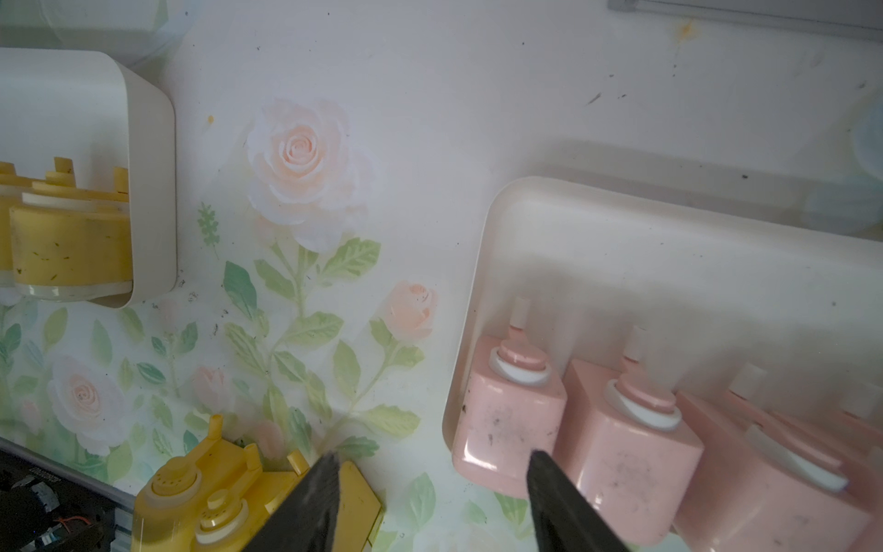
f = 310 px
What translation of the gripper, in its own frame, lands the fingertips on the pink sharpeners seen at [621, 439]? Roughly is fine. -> Move 9cm right, 5cm down and 5cm forward.
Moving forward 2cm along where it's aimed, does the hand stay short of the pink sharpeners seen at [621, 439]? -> yes
